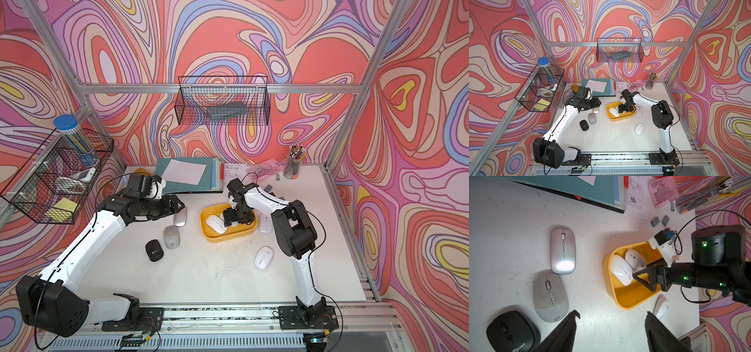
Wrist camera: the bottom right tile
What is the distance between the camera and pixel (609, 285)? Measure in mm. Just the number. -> 267
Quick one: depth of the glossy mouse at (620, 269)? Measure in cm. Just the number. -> 30.1
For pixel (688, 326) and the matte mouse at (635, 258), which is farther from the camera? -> pixel (688, 326)
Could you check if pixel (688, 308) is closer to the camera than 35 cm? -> No.
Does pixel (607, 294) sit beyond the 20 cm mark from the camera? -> Yes.
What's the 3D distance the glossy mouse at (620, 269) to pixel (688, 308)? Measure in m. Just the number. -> 0.496
